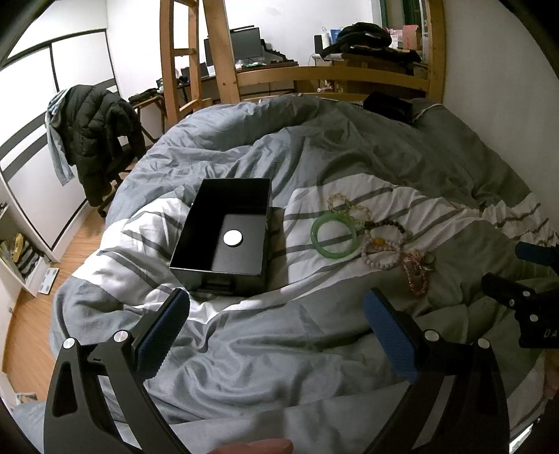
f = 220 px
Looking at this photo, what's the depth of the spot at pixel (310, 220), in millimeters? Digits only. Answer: 339
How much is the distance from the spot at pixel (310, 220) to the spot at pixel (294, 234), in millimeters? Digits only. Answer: 38
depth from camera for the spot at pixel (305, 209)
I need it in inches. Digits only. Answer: 14
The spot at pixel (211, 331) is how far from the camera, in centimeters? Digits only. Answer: 23
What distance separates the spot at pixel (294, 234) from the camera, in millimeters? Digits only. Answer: 324
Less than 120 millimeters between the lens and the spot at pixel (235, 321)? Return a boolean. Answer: False
